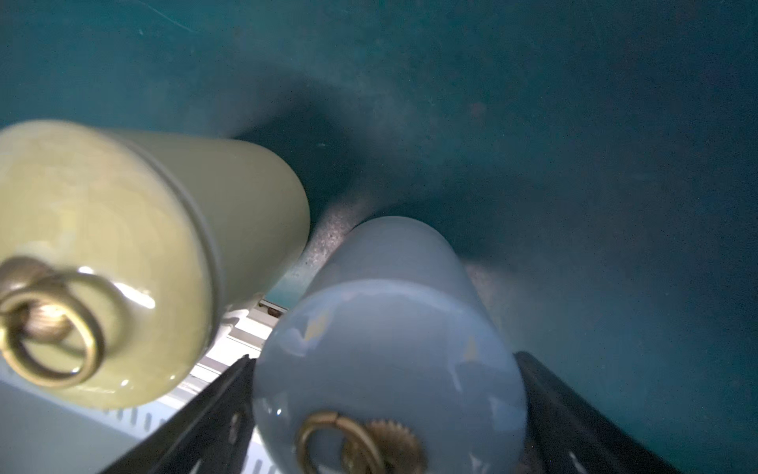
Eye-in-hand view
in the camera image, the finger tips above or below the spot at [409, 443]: Above.
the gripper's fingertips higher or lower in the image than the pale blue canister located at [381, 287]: Lower.
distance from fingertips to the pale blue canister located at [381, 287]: 5cm.
